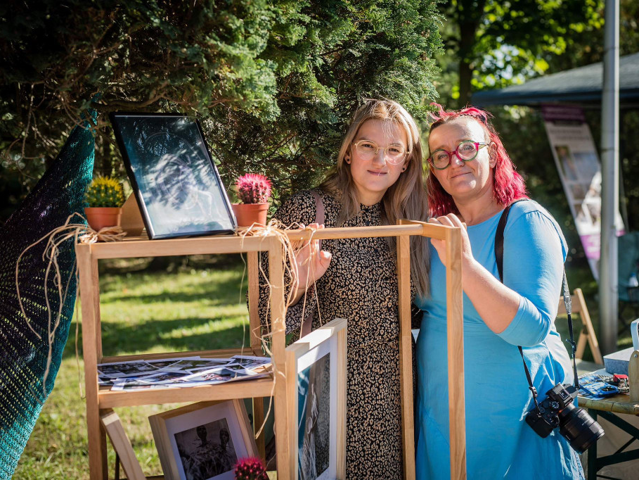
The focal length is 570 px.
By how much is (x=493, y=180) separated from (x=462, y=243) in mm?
533

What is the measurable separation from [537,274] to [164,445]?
4.21ft

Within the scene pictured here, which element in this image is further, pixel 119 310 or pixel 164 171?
pixel 119 310

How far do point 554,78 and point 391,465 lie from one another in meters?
6.97

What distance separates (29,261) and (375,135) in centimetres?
131

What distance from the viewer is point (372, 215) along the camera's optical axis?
7.13 feet

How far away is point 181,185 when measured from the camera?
5.13ft

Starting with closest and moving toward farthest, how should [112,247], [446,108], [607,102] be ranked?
[112,247], [607,102], [446,108]

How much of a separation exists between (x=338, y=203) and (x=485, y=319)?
2.22ft

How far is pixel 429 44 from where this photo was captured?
7.33ft

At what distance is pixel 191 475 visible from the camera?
172 centimetres

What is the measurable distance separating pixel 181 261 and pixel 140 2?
11680 millimetres

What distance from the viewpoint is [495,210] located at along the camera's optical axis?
2.15m

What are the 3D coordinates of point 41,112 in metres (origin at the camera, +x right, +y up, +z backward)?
(-0.94, 0.43, -1.93)

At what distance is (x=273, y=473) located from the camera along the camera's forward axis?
3710 millimetres

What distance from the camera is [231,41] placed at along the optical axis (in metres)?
1.48

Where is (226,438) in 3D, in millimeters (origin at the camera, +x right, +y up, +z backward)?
(-288, -617, -1782)

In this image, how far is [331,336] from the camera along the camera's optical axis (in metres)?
1.79

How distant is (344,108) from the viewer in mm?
2309

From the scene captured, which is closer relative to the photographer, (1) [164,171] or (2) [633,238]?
(1) [164,171]

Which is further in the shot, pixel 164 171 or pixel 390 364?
pixel 390 364

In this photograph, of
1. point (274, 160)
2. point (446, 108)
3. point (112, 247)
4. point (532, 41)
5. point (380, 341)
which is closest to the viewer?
point (112, 247)

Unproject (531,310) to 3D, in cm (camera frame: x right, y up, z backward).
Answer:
(67, -22, -182)
